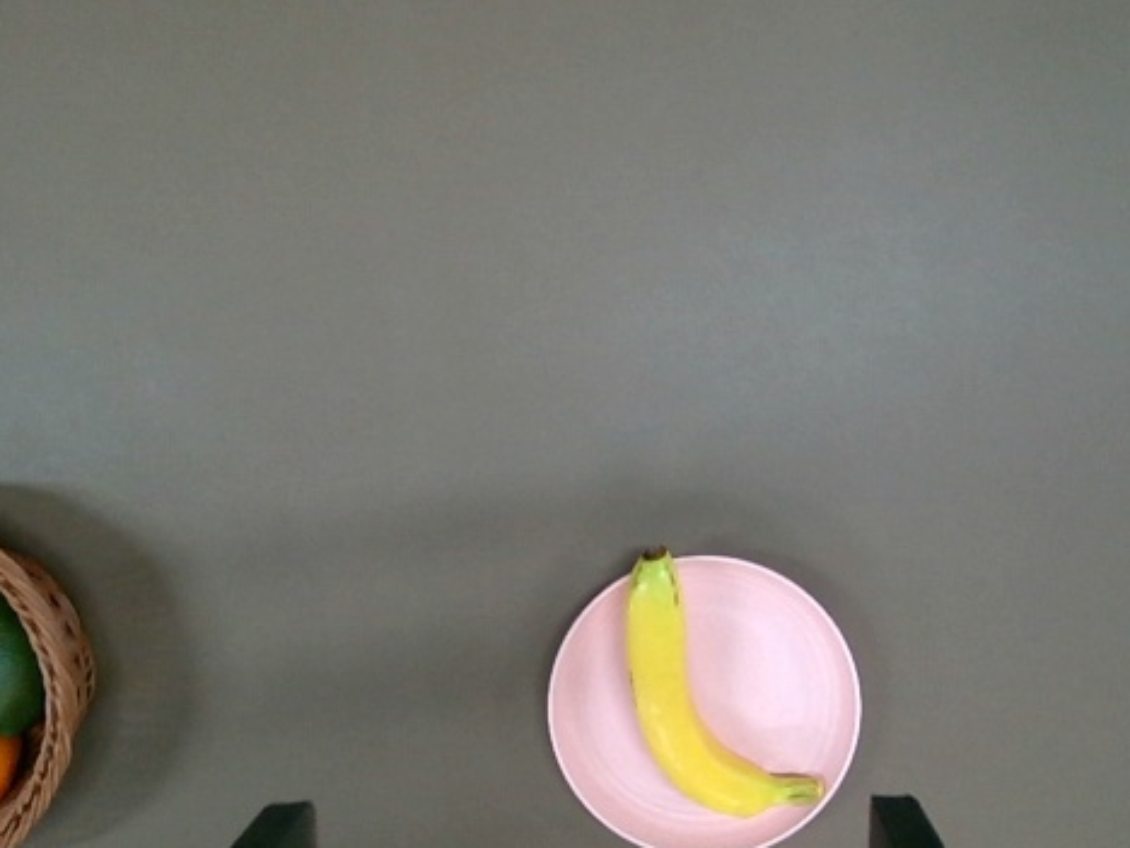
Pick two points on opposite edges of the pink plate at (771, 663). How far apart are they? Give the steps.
Actual size ≈ 19.7 cm
Edge pixels: (549, 707), (858, 707)
Size in pixels = 858 - 549 = 309 px
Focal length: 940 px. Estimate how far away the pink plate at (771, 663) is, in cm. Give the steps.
Distance = focal length · actual size / size in pixels = 940 · 19.7 / 309 = 59.9 cm
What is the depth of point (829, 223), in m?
0.584
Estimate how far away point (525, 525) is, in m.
0.606
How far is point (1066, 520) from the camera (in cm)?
59.6
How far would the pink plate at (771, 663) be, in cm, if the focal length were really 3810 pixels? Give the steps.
Distance = focal length · actual size / size in pixels = 3810 · 19.7 / 309 = 242.9 cm
